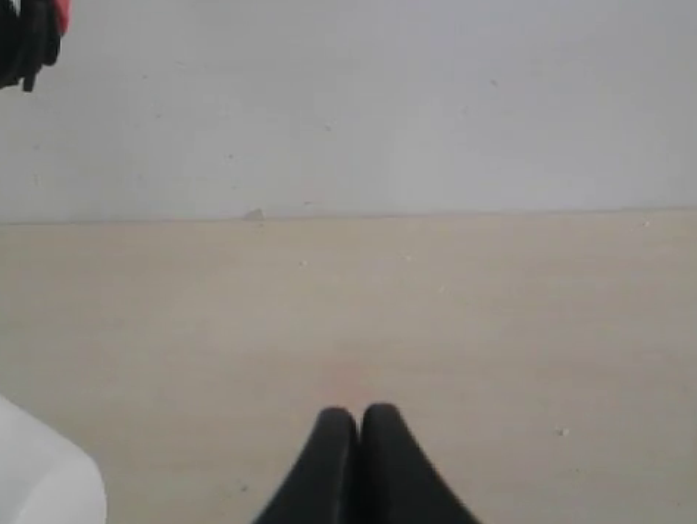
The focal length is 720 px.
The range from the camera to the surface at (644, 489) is 15.1in.
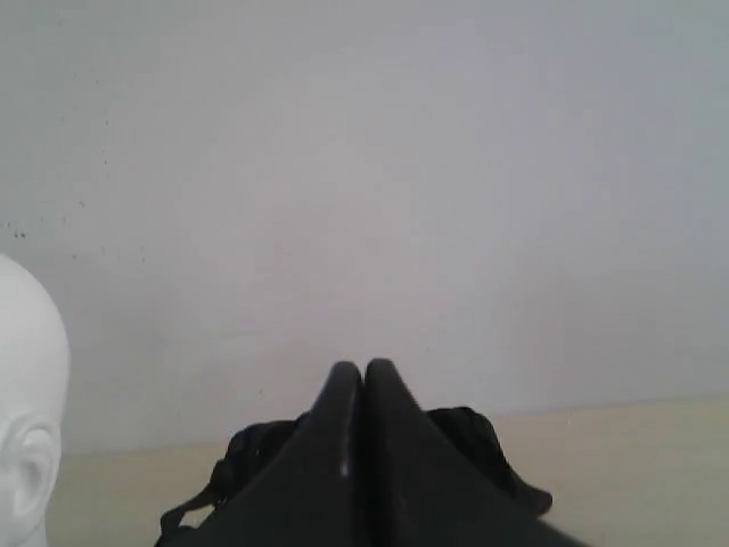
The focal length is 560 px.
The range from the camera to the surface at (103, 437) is 30.4in.
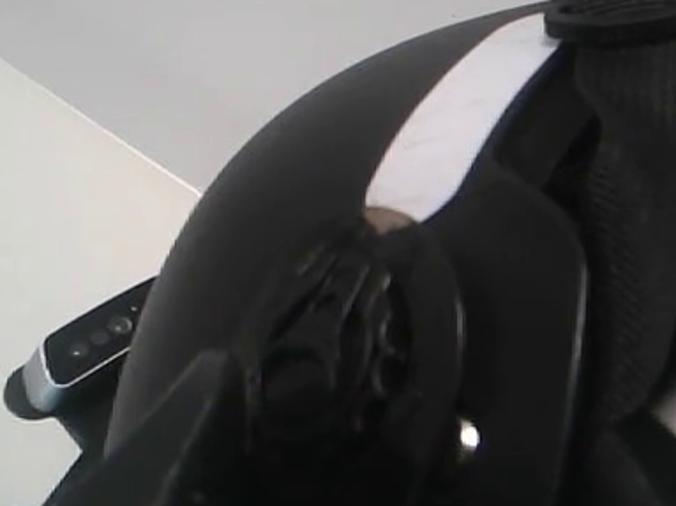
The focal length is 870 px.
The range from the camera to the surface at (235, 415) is 3.5in.
